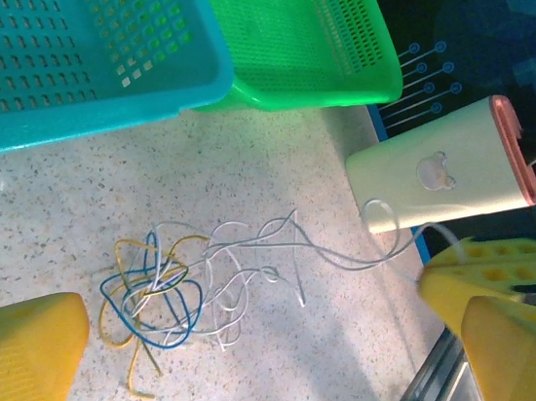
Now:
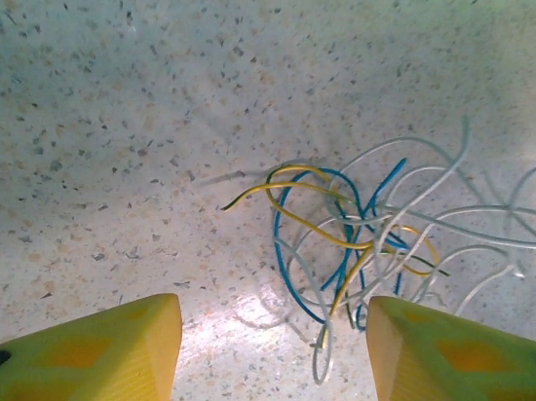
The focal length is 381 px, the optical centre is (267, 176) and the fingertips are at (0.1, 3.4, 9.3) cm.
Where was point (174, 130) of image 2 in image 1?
[63, 232]
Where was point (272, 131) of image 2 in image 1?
[125, 228]
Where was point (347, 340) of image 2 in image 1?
[190, 363]
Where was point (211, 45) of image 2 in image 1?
[85, 183]
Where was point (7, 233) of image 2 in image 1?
out of view
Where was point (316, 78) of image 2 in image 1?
[151, 196]
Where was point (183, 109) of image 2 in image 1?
[68, 219]
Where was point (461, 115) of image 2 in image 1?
[254, 211]
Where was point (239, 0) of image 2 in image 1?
[101, 158]
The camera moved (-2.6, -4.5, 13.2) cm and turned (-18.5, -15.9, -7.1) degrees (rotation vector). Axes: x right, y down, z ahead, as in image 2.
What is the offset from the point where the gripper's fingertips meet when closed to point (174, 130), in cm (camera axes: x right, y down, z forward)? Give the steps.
Match in image 1: (63, 232)
Lens distortion: small
Corrected for the turn = (63, 232) rotated by (18.5, 15.9, 7.1) degrees = (185, 91)
Shift in y = 91 - 130 = -39 px
Pixels from centre = 91 - 176 = -85 px
Depth = (focal length * move down - pixels from centre * move ahead) / shift = (381 * (-4.5) - (-85) * 13.2) / (-39) = (-1714.5 - (-1122)) / (-39) = -592.5 / (-39) = 15.2 cm
Right of the camera = (x - centre x) * depth / focal length = (174 - 267) * 15.2 / 381 = -3.7 cm
Down from the camera = (y - centre y) * depth / focal length = (130 - 176) * 15.2 / 381 = -1.8 cm
From the fingertips = (right, down, depth) - fingertips = (-3.7, -1.8, 15.2) - (0.1, 3.4, 9.3) = (-3.8, -5.2, 5.9) cm
Would the fingertips close on that exact spot? no
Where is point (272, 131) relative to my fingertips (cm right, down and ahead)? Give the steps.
Match in image 1: (125, 228)
Lens distortion: small
Corrected for the turn = (125, 228) rotated by (18.5, 15.9, 7.1) degrees = (239, 93)
Shift in y = 93 - 131 = -38 px
Pixels from centre = 93 - 176 = -83 px
Depth = (focal length * move down - pixels from centre * move ahead) / shift = (381 * (-4.5) - (-83) * 13.2) / (-38) = (-1714.5 - (-1095.6)) / (-38) = -618.9 / (-38) = 16.3 cm
Right of the camera = (x - centre x) * depth / focal length = (272 - 267) * 16.3 / 381 = 0.2 cm
Down from the camera = (y - centre y) * depth / focal length = (131 - 176) * 16.3 / 381 = -1.9 cm
From the fingertips = (right, down, depth) - fingertips = (0.2, -1.9, 16.3) - (0.1, 3.4, 9.3) = (0.1, -5.3, 7.0) cm
Would the fingertips close on that exact spot? no
